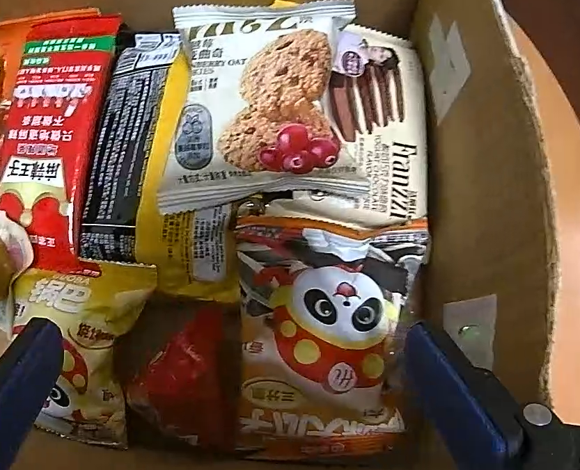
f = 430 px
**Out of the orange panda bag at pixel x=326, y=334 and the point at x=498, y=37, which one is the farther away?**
The orange panda bag at pixel x=326, y=334, by depth.

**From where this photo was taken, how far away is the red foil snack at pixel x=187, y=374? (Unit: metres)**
0.173 metres, roughly.

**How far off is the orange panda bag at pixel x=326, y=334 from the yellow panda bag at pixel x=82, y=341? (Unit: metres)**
Roughly 0.100 metres in a straight line.

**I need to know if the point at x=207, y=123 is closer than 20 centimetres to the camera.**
yes

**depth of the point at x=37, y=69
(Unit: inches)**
Somewhere near 7.2 inches.

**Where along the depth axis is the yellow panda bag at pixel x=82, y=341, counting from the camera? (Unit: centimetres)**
Roughly 16.2 centimetres from the viewpoint.

